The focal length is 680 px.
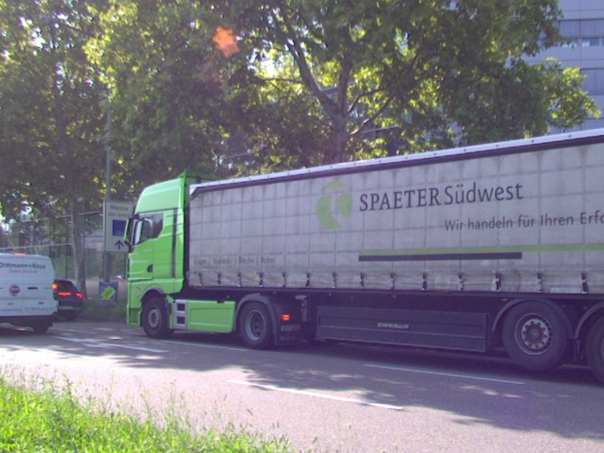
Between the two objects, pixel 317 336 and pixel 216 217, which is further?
pixel 216 217

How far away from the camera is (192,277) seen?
600 inches

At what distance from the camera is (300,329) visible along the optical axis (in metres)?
13.8

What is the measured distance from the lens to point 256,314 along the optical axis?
13.9 meters

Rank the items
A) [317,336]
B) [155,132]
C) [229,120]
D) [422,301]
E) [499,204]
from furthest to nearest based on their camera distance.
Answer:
[229,120]
[155,132]
[317,336]
[422,301]
[499,204]

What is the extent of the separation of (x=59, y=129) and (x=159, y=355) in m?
19.1

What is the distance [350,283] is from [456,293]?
2.16m

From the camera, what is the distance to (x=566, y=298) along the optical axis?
9347 mm

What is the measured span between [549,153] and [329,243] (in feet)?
14.4

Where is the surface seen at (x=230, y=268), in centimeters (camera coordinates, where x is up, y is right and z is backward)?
(-85, -149, -1437)

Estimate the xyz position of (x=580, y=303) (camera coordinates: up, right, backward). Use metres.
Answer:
(-1.08, 4.01, -9.55)

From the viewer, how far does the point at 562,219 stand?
369 inches

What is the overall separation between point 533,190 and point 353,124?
10.2 meters

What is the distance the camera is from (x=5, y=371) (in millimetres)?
10270

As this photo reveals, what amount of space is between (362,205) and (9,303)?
919cm

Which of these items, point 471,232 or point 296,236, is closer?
point 471,232

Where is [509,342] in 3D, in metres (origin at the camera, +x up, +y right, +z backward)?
(-1.79, 3.29, -10.52)

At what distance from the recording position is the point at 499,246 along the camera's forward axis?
1005cm

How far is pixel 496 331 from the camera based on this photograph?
10.2m

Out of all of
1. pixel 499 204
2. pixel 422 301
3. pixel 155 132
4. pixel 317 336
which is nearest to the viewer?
pixel 499 204

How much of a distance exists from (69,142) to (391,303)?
72.0 feet

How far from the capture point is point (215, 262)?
14.7 m

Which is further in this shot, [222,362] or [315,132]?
[315,132]
